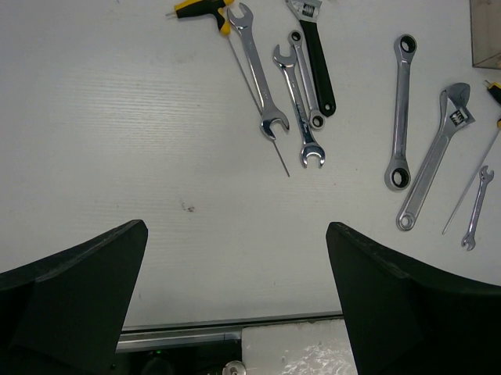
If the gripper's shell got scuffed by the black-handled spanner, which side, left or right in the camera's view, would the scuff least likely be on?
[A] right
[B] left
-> B
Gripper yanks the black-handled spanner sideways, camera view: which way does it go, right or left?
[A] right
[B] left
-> B
